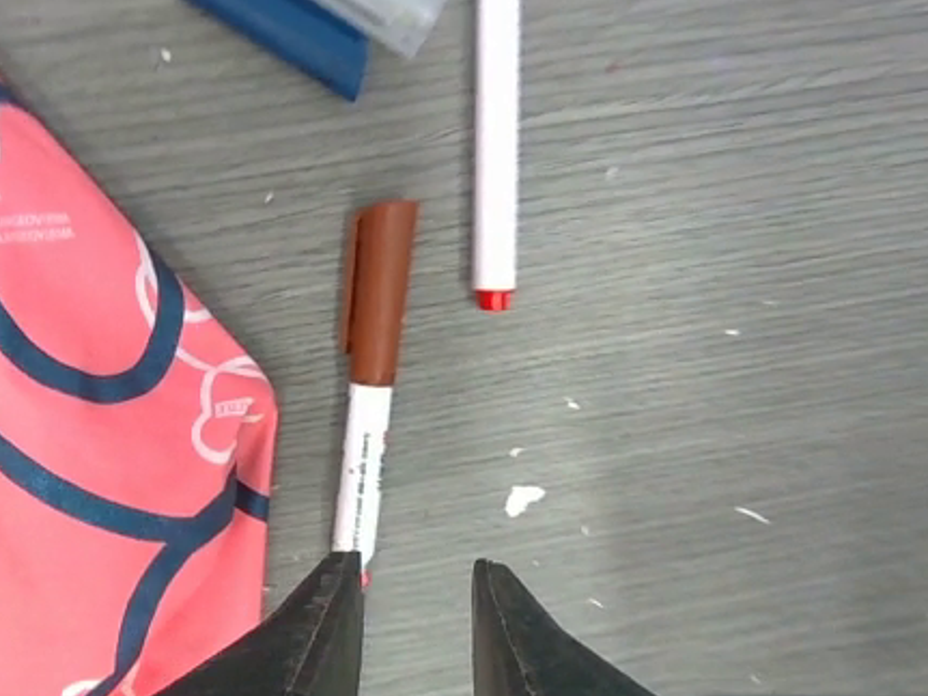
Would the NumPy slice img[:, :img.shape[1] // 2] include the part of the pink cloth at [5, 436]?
Yes.

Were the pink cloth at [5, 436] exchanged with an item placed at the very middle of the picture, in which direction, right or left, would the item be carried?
Left.

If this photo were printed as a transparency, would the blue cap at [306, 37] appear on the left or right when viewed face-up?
Left.

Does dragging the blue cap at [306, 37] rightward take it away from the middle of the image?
No.

